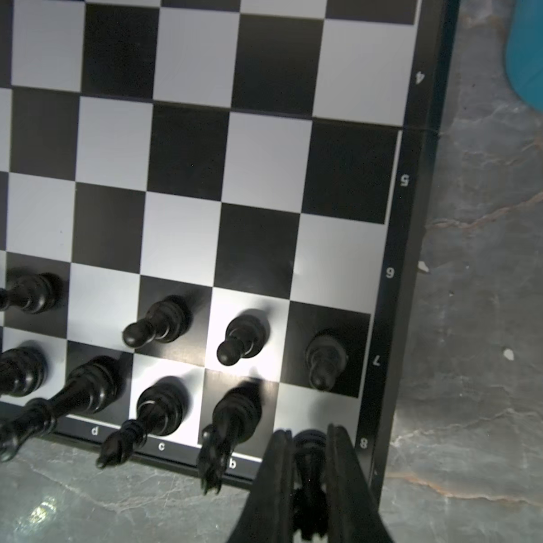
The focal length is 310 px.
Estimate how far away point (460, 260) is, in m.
0.12
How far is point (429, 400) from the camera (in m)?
0.13
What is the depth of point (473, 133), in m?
0.12
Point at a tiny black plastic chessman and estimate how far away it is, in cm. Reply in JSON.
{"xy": [92, 387], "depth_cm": 12.1}
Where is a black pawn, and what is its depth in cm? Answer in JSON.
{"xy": [243, 344], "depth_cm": 10.6}
